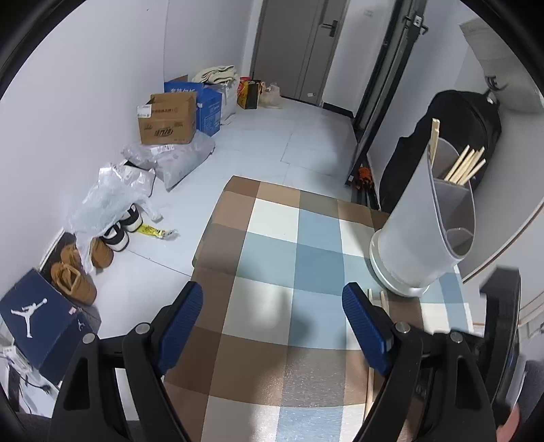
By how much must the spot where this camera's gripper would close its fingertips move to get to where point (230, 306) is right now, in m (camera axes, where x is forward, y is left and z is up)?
(0.065, 0.041, -0.038)

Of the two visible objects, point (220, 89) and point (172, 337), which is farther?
point (220, 89)

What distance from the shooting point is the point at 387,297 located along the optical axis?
231 mm

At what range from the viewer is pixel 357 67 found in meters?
1.56

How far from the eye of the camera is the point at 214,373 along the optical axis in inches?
5.92

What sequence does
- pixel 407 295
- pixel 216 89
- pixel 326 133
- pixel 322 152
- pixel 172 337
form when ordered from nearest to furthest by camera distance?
pixel 172 337
pixel 407 295
pixel 216 89
pixel 322 152
pixel 326 133

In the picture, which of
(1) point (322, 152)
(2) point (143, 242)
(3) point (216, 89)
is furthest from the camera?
(1) point (322, 152)

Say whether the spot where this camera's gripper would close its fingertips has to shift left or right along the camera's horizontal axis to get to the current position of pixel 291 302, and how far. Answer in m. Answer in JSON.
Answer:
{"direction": "right", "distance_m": 0.021}

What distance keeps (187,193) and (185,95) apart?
514 millimetres

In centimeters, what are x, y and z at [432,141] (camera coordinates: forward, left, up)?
(14.0, -15.1, 8.6)

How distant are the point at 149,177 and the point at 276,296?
0.90 metres

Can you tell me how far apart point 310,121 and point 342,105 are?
2.359 feet

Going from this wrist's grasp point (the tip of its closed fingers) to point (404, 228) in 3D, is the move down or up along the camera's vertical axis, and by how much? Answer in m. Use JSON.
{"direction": "up", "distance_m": 0.038}

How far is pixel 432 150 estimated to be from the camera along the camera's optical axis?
14.4 cm

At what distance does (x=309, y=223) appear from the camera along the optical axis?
0.29 metres

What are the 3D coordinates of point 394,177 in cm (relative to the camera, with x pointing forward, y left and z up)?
(52.9, -36.2, 16.0)

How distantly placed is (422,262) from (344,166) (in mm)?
1194

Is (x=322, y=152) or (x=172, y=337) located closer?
(x=172, y=337)

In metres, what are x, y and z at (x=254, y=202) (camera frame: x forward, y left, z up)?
(0.292, 0.025, 0.042)

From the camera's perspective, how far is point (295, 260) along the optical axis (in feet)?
0.80

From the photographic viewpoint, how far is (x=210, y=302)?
0.19 m

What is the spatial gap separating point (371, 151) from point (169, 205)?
126.4cm

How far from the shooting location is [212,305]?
19.2 centimetres

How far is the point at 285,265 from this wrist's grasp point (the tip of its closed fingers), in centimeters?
10.9

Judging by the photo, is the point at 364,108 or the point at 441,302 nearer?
the point at 441,302

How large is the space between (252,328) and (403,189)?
0.50 metres

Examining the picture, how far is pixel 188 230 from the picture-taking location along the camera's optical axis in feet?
2.46
